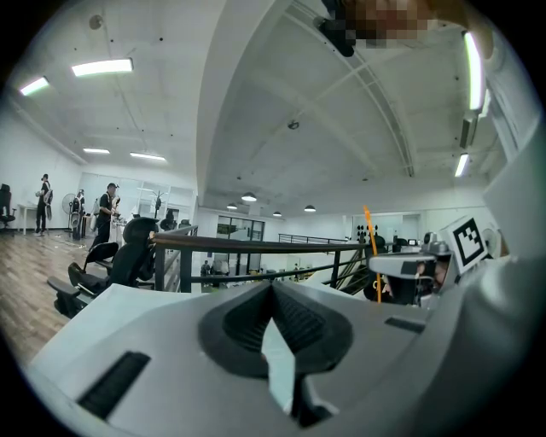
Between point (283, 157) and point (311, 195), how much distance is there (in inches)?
135.68

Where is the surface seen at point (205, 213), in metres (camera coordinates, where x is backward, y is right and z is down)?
(-6.579, -3.683, -0.234)

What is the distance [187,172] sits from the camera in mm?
4580

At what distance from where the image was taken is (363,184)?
527.3cm

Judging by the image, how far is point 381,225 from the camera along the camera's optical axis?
561.1cm

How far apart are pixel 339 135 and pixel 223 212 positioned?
6370 millimetres

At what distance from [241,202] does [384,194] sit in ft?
24.126

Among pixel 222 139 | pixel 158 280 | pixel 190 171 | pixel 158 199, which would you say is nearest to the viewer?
pixel 158 280

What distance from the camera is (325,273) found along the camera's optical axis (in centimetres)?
380.3

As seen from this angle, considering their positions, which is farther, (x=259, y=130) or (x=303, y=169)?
(x=303, y=169)

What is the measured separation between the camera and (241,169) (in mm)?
4924

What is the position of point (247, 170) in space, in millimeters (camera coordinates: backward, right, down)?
(-4961, -992, -1932)

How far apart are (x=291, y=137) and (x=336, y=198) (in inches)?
172.84

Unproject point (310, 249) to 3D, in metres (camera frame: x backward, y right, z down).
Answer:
(-1.057, 0.321, 0.270)

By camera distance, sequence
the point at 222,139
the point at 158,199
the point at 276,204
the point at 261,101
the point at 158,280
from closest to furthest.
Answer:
1. the point at 158,280
2. the point at 261,101
3. the point at 158,199
4. the point at 222,139
5. the point at 276,204

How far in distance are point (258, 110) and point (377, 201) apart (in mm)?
6365

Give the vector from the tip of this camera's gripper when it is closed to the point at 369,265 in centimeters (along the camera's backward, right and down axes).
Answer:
(-6.7, 15.3, 2.5)

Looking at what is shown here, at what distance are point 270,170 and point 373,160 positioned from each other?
12.197 ft

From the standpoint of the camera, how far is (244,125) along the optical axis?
2.751 m

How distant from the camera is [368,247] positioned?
4.739ft

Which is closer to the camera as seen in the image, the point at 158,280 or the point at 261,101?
the point at 158,280

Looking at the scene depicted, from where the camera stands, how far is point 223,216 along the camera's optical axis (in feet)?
22.653

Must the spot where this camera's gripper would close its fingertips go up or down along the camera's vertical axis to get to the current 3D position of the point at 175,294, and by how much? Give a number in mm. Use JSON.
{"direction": "down", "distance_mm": 301}

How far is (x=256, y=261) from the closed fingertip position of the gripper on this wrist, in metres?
9.070

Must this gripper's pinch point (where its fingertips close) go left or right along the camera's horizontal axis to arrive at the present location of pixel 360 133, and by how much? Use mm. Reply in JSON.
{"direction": "right", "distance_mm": 2192}

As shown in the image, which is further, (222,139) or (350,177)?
(350,177)

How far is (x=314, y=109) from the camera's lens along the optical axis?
2.130 meters
